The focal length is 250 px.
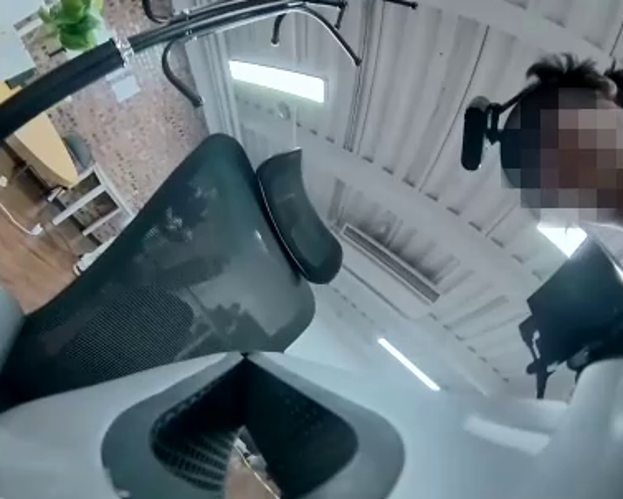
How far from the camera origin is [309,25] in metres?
1.785

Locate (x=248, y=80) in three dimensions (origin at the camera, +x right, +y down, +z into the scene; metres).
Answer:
(-0.518, -1.610, 1.993)

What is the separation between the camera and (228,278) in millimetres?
437

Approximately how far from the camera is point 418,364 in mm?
4050

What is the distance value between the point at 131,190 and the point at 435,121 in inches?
135.91

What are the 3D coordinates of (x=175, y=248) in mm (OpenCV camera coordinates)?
(-201, 2, 335)

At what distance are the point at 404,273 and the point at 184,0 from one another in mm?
3997

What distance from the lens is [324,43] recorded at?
6.138 ft

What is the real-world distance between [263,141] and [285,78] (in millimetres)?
1531

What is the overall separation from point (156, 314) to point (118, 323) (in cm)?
5.9

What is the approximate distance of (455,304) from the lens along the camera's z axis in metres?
3.012

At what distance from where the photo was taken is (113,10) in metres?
1.273

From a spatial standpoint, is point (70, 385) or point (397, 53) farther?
point (397, 53)

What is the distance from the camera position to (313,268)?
62.1 cm

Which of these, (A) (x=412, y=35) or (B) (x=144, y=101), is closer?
(A) (x=412, y=35)

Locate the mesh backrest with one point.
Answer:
(164, 275)

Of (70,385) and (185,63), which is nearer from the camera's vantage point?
(70,385)

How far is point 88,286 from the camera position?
22.9 cm
